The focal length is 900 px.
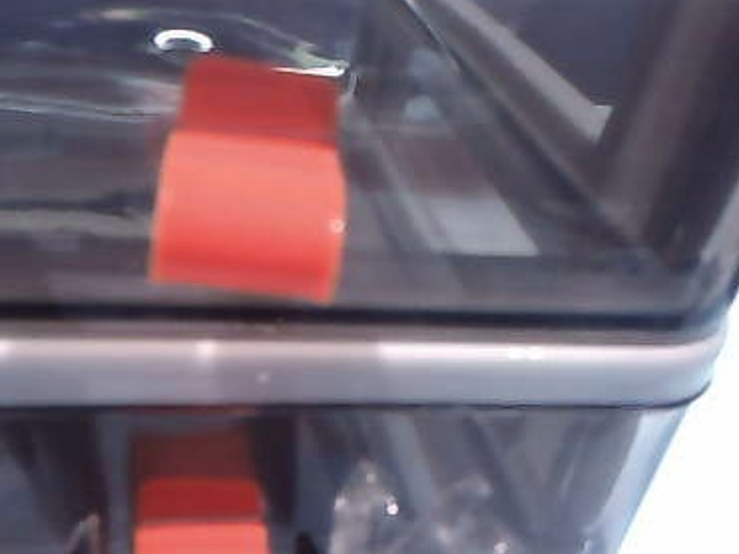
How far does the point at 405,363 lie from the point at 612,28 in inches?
1.67

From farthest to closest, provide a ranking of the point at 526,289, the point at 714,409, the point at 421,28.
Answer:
the point at 714,409
the point at 526,289
the point at 421,28

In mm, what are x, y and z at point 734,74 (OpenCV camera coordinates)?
(38, -21, 98)

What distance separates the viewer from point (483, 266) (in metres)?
0.105

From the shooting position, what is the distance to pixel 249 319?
99 millimetres

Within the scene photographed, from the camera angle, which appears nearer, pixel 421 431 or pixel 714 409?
pixel 421 431

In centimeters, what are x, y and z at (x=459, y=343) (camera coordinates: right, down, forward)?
(1.0, 0.8, 10.6)

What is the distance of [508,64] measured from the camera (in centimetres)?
9.2

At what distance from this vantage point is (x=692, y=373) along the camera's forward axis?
0.116 m

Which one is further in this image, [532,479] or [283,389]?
[532,479]

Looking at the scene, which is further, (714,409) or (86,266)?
(714,409)

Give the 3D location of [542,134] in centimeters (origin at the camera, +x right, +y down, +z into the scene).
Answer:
(1.9, -1.5, 9.9)

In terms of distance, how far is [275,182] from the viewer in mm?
79

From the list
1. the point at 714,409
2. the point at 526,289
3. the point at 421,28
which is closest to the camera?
the point at 421,28

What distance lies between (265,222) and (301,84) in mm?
18

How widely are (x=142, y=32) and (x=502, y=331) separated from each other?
0.054 m

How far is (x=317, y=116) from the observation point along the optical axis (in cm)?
8.7

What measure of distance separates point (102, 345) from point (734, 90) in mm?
72

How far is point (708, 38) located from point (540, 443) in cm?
5.3

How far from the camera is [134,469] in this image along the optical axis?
0.351 ft

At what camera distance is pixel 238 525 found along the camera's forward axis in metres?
0.111

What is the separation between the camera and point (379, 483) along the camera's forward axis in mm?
119

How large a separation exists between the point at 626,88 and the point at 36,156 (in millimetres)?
61
